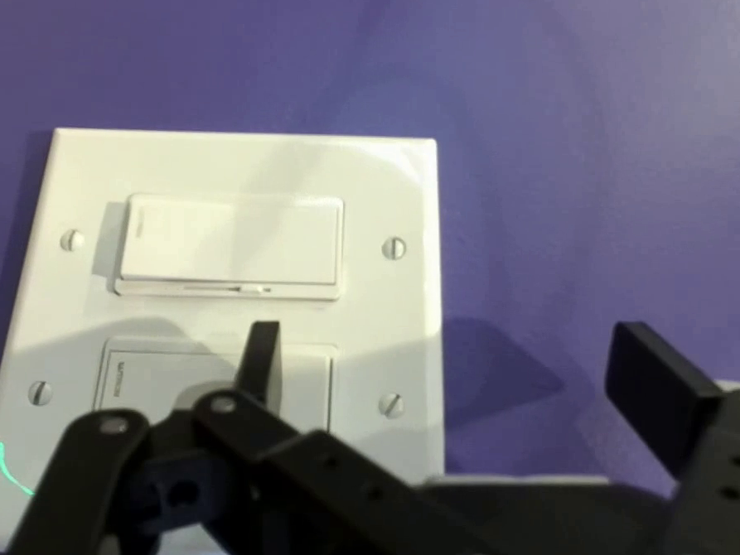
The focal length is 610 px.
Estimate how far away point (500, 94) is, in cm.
20.7
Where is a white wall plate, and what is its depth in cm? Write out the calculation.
Location: (379, 325)
Endpoints: (5, 340), (442, 340)
Size in pixels = 442 - 5 = 437 px
Real size: about 12.5 cm
Distance = focal length * real size / size in pixels = 610 * 12.5 / 437 = 17.4 cm
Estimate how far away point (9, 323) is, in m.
0.180
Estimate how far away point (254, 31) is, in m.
0.218
